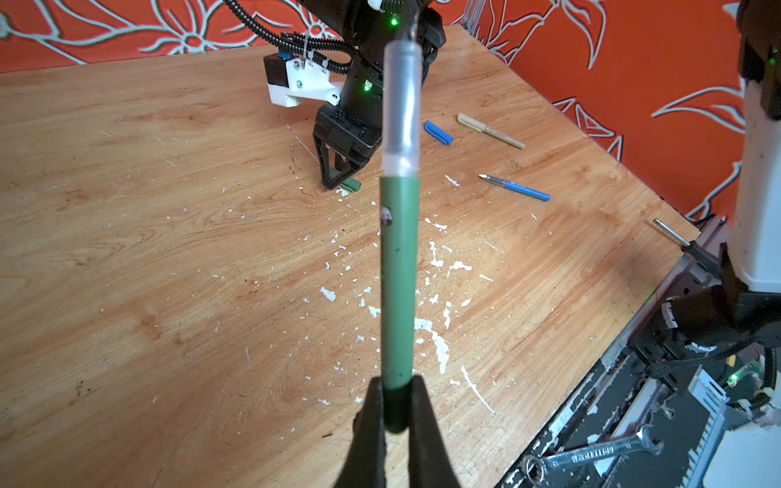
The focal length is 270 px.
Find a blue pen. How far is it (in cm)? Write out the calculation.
Pixel: (494, 180)
Endpoints: (479, 175), (550, 199)
Span in the image = sqrt((550 - 479)**2 + (199 - 175)**2) = 75 px
Real span ~ 12.3 cm
Distance = focal length * real span / span in the image = 270 * 12.3 / 75 = 44.3 cm
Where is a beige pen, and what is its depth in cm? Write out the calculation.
Pixel: (465, 119)
Endpoints: (457, 116), (524, 147)
Span in the image = sqrt((524 - 457)**2 + (147 - 116)**2) = 74 px
Real span ~ 13.6 cm
Distance = focal length * real span / span in the image = 270 * 13.6 / 74 = 49.6 cm
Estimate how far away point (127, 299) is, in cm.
27.0
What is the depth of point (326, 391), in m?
0.265
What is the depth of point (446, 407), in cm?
27.8
